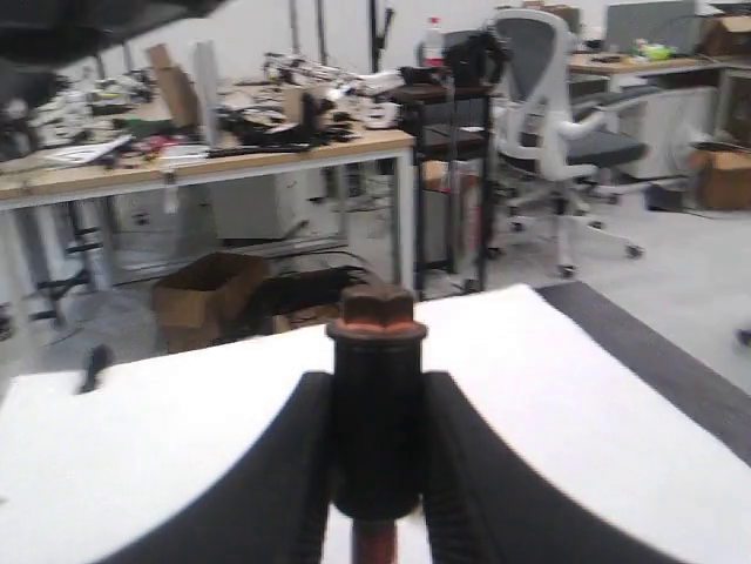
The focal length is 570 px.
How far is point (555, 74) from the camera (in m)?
2.224
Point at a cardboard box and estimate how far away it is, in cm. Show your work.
Position in the image: (196, 302)
Endpoints: (159, 324), (268, 270)
Size in pixels = √((268 - 159)² + (324 - 270)²) = 122 px
Physical size ≈ 43.3 cm
Distance = focal length · physical size / size in pixels = 570 · 43.3 / 122 = 202.3 cm
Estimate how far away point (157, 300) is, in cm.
203.3
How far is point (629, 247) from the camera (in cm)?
267.7
